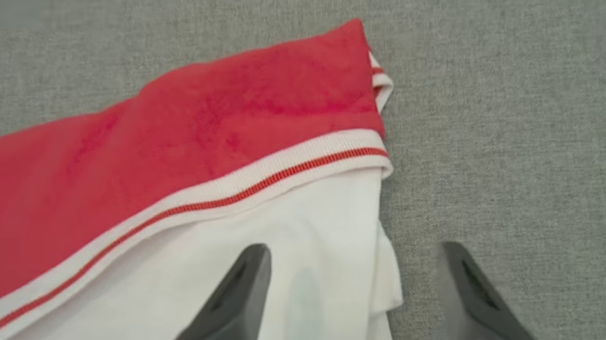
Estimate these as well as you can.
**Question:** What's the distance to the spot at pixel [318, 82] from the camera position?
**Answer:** Looks like 16 cm.

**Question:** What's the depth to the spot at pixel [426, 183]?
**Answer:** Close to 16 cm.

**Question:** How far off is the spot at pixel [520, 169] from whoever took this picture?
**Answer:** Around 15 cm.

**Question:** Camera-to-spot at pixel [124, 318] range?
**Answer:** Approximately 14 cm.

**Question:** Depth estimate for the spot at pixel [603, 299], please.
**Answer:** Roughly 14 cm.

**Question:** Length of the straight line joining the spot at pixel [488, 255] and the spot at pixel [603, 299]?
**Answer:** About 4 cm, straight-line.

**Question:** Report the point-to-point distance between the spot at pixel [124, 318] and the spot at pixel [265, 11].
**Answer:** Best guess: 14 cm.

